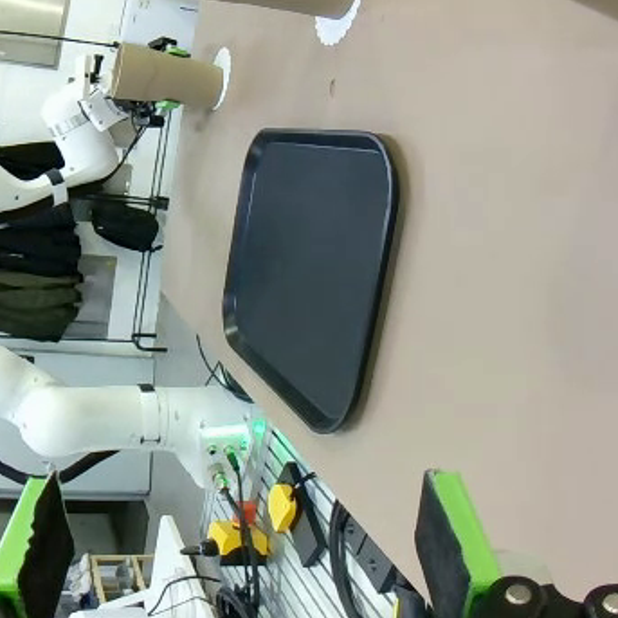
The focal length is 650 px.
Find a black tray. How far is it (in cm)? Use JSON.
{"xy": [318, 206], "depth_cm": 62.4}
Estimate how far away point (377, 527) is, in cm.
48.7
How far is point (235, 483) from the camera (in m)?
1.060
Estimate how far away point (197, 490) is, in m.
3.662
